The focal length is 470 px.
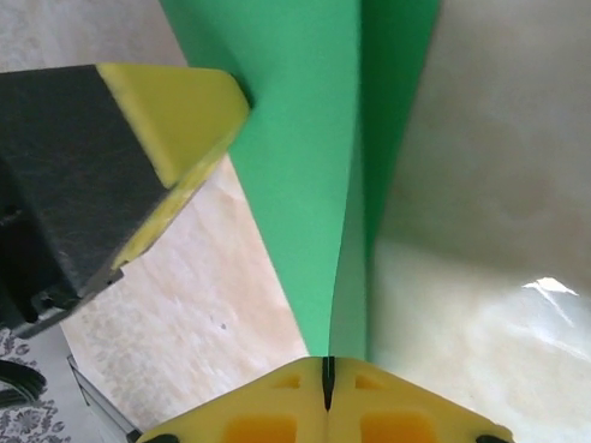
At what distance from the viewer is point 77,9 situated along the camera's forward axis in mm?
218

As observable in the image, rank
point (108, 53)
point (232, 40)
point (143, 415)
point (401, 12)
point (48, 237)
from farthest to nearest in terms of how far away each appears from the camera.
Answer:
point (143, 415) > point (108, 53) > point (232, 40) > point (48, 237) > point (401, 12)

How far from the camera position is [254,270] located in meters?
0.18

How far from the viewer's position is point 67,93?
115mm

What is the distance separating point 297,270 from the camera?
15.8cm

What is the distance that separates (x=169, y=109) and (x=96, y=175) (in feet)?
0.08

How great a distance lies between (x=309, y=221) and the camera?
14.3 cm

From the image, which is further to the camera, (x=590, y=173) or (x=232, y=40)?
(x=232, y=40)

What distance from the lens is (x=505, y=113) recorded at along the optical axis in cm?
8.8

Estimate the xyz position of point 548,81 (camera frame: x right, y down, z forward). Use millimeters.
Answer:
(45, -25, 80)

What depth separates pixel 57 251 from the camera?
0.390 feet

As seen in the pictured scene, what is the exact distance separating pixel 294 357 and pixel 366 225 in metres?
0.08

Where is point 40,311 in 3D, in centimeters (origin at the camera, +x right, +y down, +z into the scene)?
(-6.6, 2.3, 12.8)

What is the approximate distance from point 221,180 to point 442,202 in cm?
9.4

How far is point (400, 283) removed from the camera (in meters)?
0.13

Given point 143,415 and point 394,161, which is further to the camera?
point 143,415

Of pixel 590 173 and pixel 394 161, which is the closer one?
pixel 590 173

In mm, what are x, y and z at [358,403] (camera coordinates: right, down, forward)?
(10, 28, 72)

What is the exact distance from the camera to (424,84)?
9.9cm

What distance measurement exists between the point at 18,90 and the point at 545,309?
129 millimetres

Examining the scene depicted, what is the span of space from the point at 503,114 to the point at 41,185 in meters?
0.11

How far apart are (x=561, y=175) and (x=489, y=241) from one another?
0.02m

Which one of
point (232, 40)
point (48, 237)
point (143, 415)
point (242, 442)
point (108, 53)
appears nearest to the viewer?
point (242, 442)
